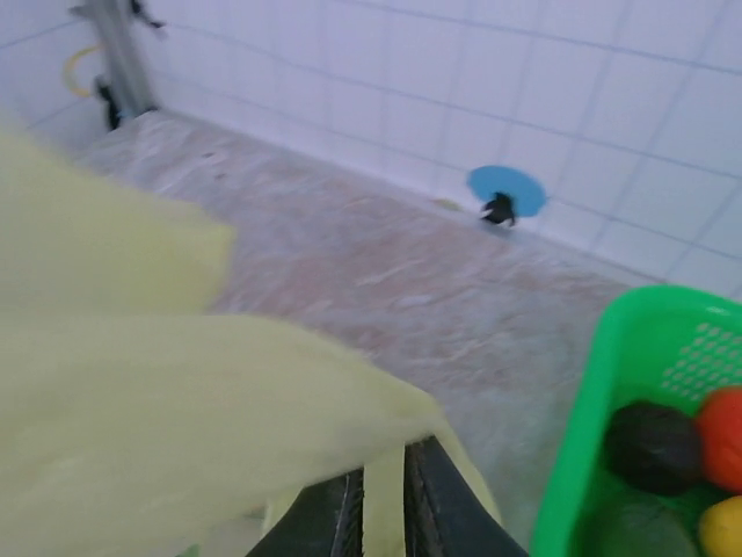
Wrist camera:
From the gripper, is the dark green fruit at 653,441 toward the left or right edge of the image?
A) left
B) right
B

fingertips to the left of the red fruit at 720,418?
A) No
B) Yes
B

